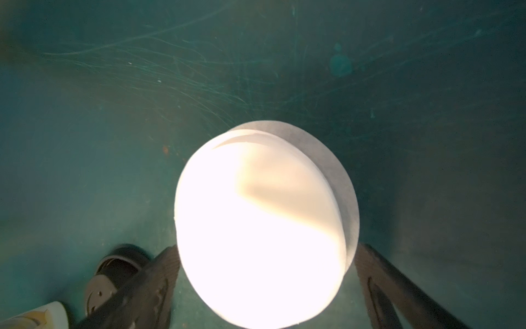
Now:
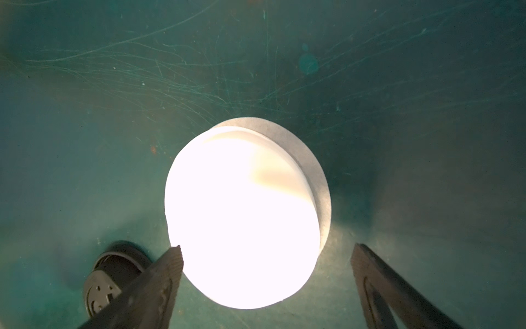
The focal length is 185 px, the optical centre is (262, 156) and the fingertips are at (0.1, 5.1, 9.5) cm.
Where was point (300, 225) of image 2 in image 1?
[323, 243]
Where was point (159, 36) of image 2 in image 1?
[179, 32]
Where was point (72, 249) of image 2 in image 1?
[74, 249]
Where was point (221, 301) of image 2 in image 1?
[229, 319]
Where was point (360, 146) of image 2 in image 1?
[396, 158]
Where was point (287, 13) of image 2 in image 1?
[319, 9]
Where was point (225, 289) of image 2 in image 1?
[235, 306]
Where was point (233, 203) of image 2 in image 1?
[248, 214]
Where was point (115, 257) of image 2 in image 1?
[119, 261]
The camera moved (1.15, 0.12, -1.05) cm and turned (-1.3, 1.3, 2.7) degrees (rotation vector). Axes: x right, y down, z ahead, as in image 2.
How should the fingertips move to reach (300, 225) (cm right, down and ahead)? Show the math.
Match in image 1: (323, 243)
Lens distortion: small
With the camera's turn undone = (323, 243) rotated by (1.3, -1.3, -2.7) degrees = (322, 235)
Parallax in x = 322 - 300 = 22 px
Pixels from centre = 322 - 262 = 60 px
Depth = (focal length · move right - pixels from centre · move ahead) / parallax = (185 · 1.15 - 60 · (-1.05)) / 22 = (212.75 - (-63)) / 22 = 275.75 / 22 = 12.5 cm
Right of the camera ≈ 2.5 cm
Down from the camera ≈ 4.4 cm
Offset = (right, down, depth) - fingertips = (2.5, 4.4, 12.5) - (0.1, 5.1, 9.5) = (2.4, -0.7, 3.0) cm
Between the fingers? no
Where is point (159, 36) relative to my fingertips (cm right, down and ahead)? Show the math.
Match in image 1: (179, 32)
Lens distortion: small
With the camera's turn undone = (179, 32) rotated by (1.3, -1.3, -2.7) degrees = (167, 29)
Parallax in x = 167 - 159 = 8 px, too small to triangulate
Depth ≈ 14.7 cm
Right of the camera ≈ -8.3 cm
Down from the camera ≈ -8.9 cm
Offset = (right, down, depth) - fingertips = (-8.3, -8.9, 14.7) - (0.1, 5.1, 9.5) = (-8.4, -14.0, 5.2) cm
Between the fingers? no
